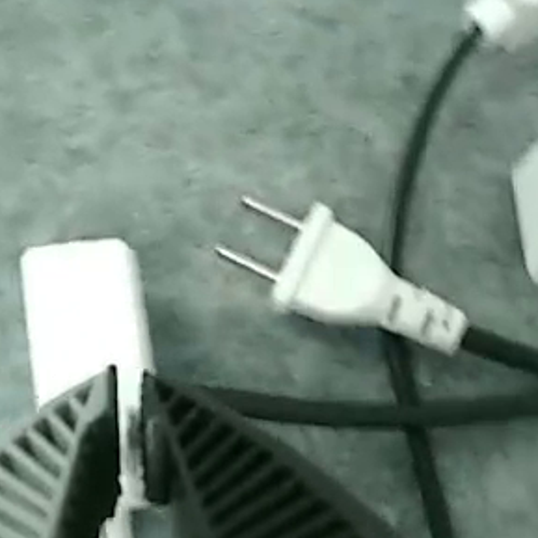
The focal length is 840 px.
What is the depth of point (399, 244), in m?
0.191
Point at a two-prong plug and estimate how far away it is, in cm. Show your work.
Location: (332, 282)
Endpoints: (314, 319), (370, 246)
Apparent size = √((370 - 314)² + (319 - 246)²) = 92 px
Physical size ≈ 2.0 cm
Distance = focal length × physical size / apparent size = 840 × 2.0 / 92 = 18.3 cm
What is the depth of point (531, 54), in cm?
21.1
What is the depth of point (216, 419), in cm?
11.3
